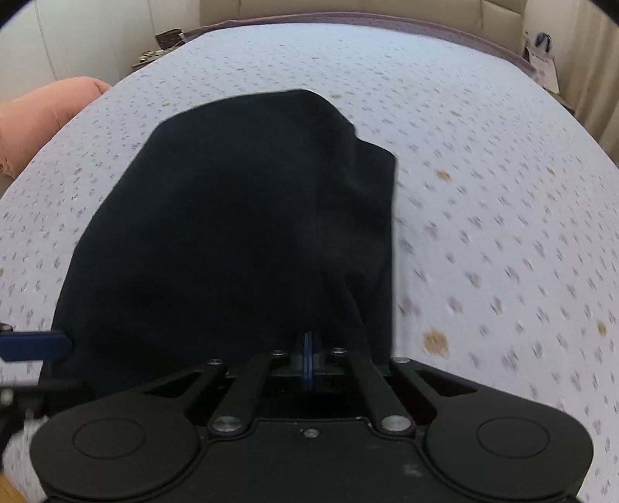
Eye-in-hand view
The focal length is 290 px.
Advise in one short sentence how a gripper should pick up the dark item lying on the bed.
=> Pinch a fold or edge of the fabric gently and lift it slowly so it doesn't slip.
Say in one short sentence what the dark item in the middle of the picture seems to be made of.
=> It seems to be made of soft, woven or knitted fabric.
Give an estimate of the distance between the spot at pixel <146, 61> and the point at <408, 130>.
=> 1796 mm
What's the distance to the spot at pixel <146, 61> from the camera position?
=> 1201 mm
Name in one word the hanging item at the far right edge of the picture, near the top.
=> Curtain
